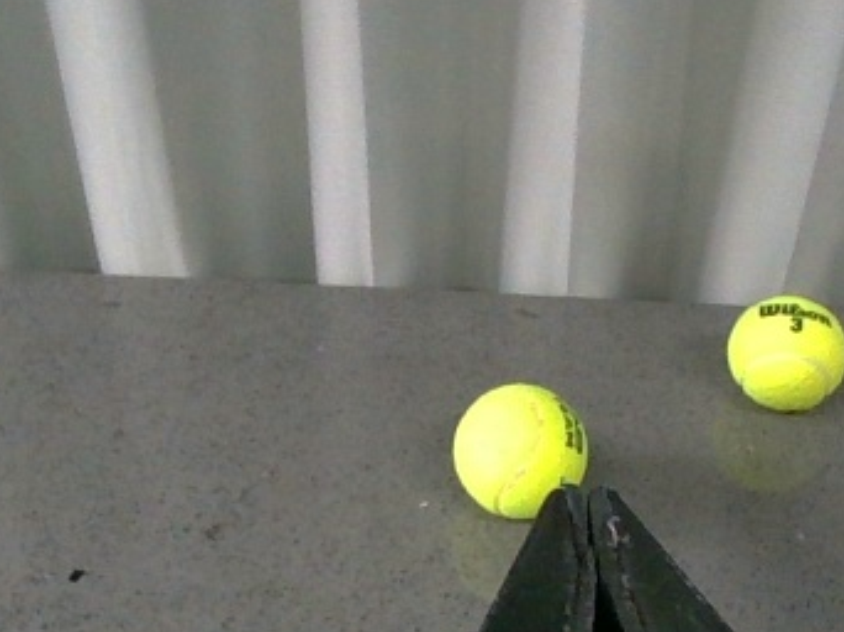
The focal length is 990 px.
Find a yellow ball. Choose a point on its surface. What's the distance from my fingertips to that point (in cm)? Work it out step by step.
Where the fingertips would meet: pixel (563, 528), depth ≈ 10.2 cm
Yellow ball: pixel (519, 443), depth ≈ 47.1 cm
Ahead = object depth − fingertip depth = 47.1 − 10.2 = 36.9 cm
Right of the fingertips ≈ 1.1 cm
Down from the fingertips ≈ 3.7 cm
Straight-line distance = √(ahead² + right² + down²) = √(36.9² + 1.1² + 3.7²) = 37.1 cm
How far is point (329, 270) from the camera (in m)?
0.714
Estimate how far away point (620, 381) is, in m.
0.620
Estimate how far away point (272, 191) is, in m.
0.701
